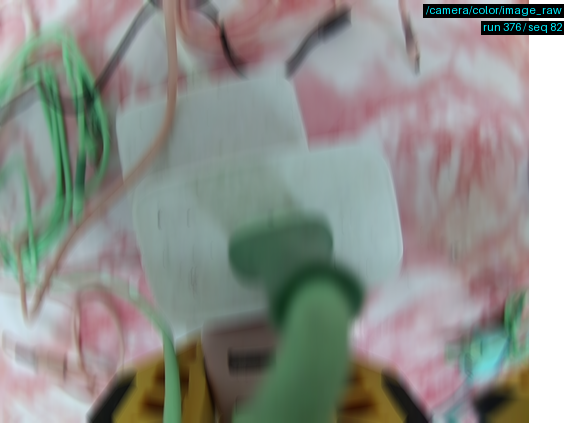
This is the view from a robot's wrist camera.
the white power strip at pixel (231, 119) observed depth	10 centimetres.
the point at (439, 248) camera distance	14 centimetres.
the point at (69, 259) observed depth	14 centimetres.
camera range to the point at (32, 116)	13 centimetres.
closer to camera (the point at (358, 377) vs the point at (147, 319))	The point at (358, 377).
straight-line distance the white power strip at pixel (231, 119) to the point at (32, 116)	15 centimetres.
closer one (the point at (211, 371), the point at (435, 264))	The point at (211, 371).
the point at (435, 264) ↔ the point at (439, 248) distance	1 centimetre.
